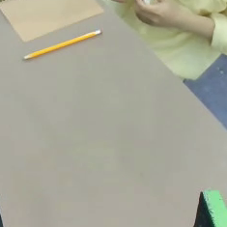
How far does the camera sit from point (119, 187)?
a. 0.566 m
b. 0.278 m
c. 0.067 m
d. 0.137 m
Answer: a
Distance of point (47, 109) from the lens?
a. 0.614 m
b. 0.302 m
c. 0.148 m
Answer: a
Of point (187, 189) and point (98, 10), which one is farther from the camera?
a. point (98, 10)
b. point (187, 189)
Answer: a
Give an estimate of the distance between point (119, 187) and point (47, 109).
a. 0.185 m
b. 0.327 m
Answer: a
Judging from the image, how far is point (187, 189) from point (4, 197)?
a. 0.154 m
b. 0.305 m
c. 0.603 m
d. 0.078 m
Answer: b
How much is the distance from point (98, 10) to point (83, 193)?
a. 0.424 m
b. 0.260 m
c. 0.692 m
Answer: a
